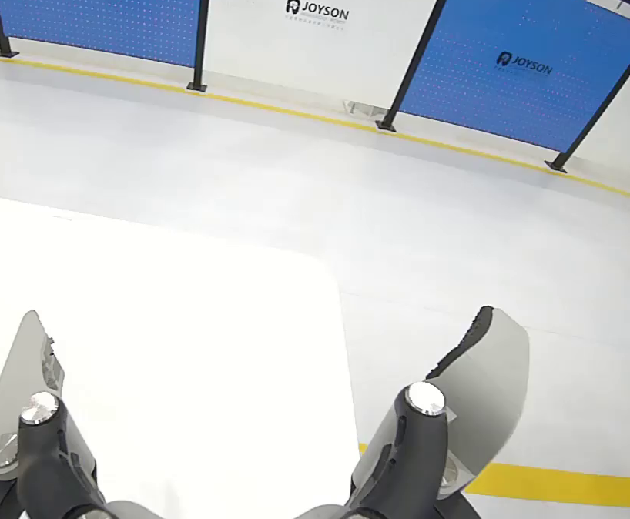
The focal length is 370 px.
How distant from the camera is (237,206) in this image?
1.775 meters

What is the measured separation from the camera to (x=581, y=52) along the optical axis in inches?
112.99

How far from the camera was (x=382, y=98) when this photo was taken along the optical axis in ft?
9.509

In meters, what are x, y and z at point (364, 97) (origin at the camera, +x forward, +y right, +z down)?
(2.884, 0.319, -1.177)

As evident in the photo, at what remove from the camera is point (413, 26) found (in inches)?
102.44

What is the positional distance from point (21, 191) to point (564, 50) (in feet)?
11.516

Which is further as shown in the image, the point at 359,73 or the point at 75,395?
the point at 359,73

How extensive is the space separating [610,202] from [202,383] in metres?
3.824

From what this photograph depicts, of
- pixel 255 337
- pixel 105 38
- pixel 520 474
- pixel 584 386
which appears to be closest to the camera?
pixel 255 337

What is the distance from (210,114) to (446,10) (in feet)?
5.543

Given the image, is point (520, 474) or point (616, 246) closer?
point (520, 474)

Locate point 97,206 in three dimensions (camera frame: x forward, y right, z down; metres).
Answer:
(1.494, -0.972, -0.233)

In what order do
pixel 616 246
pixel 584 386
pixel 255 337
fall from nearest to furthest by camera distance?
pixel 255 337 → pixel 584 386 → pixel 616 246

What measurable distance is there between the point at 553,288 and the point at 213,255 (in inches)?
82.57

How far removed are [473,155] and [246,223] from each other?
221.8 centimetres

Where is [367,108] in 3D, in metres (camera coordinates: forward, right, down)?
(3.015, 0.356, -1.147)

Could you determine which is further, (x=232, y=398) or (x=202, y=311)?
(x=202, y=311)

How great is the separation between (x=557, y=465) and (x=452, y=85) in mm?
2549

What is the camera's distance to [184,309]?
37.9cm

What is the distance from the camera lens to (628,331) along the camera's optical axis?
6.595ft

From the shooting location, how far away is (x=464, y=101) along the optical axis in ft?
9.947

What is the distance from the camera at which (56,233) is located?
0.402 metres

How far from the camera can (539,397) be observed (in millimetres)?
1497
